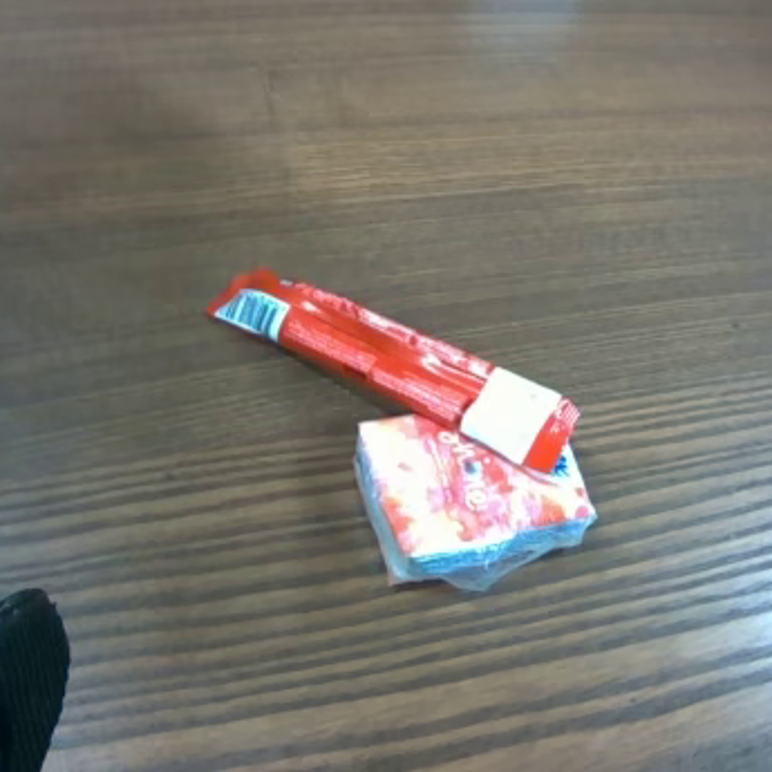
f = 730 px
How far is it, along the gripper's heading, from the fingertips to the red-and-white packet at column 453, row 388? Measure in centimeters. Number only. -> 15.6
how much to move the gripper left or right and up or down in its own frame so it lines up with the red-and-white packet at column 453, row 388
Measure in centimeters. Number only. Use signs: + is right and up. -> [0.4, -4.5]
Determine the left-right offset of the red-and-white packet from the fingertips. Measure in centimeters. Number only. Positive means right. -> 0.4
